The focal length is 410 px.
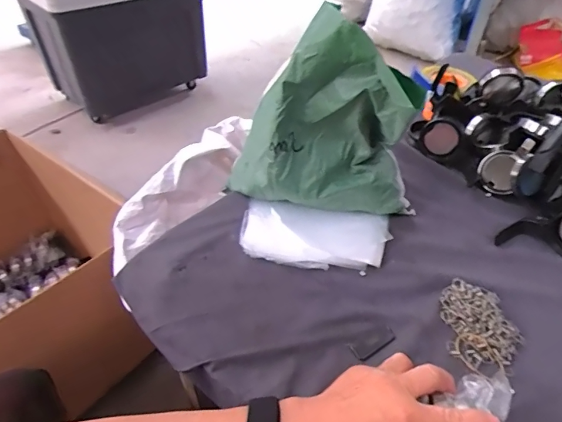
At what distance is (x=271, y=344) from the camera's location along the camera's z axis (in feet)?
1.46

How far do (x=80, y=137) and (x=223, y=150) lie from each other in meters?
0.95

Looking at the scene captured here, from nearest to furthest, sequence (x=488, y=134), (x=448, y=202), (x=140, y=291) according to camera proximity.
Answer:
(x=140, y=291)
(x=448, y=202)
(x=488, y=134)

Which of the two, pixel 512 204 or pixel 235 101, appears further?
pixel 235 101

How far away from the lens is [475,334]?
1.450ft

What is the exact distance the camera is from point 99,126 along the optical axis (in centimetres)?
151.4

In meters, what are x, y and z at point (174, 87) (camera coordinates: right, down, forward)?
(-0.438, -0.508, 1.690)

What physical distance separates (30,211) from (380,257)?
773 mm

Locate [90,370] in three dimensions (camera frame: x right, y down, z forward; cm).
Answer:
(-30.9, 25.8, 68.8)

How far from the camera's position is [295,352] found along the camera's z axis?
0.44m

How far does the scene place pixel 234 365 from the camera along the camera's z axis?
1.410 feet

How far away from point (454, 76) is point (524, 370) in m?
0.55

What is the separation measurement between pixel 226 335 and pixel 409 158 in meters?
0.41

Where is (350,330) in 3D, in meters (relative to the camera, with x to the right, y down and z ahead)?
(0.079, 0.134, 0.460)

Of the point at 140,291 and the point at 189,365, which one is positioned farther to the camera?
the point at 140,291

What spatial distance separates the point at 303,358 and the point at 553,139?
0.44 m

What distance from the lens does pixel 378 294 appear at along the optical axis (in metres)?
0.49

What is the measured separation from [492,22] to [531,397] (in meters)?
2.24

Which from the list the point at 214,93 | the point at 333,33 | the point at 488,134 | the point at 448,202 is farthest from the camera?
the point at 214,93

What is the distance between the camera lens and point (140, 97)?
5.478 ft

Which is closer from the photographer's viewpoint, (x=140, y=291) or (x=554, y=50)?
(x=140, y=291)

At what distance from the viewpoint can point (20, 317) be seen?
0.60 metres

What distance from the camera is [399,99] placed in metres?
0.41
